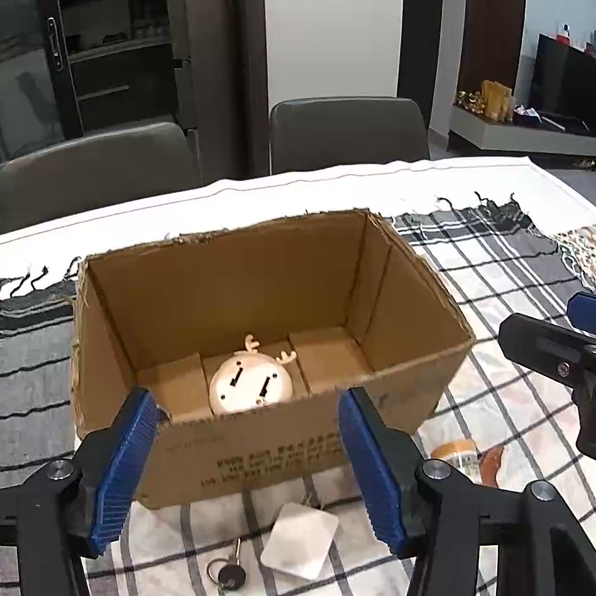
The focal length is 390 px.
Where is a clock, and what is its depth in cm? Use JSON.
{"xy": [249, 388], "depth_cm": 31.1}
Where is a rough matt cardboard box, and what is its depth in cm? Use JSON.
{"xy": [251, 435], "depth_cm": 19.8}
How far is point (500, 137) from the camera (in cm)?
205.6
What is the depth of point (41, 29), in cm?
99.6
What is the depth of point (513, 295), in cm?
42.2
